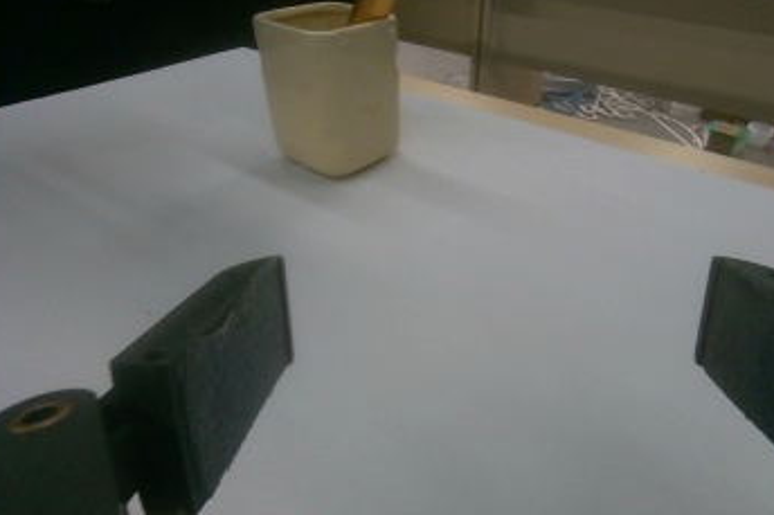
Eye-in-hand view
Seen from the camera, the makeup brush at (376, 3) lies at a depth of 34.0 centimeters.
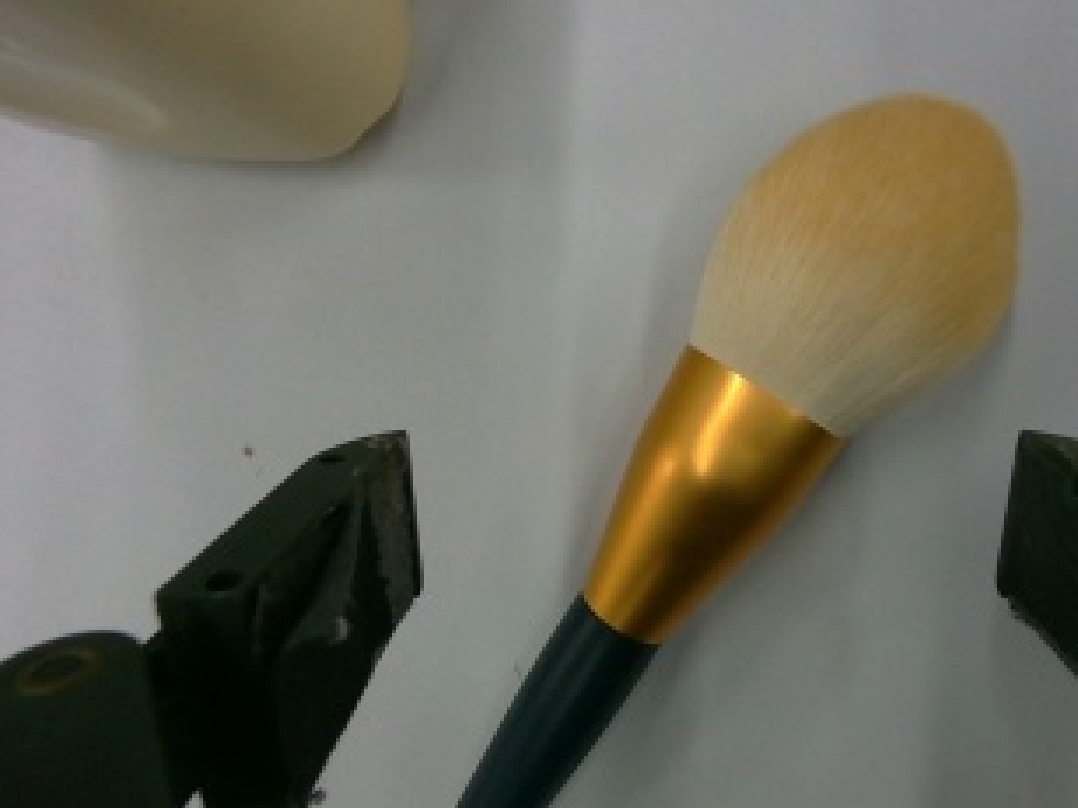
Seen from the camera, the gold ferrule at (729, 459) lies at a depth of 11.5 centimeters.
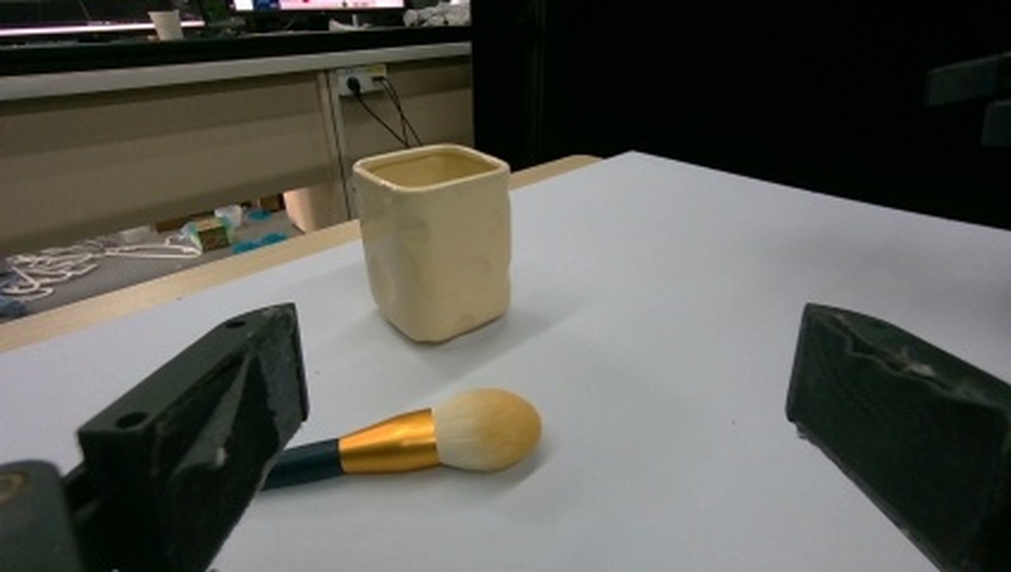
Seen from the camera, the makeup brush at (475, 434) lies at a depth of 23.5 centimeters.
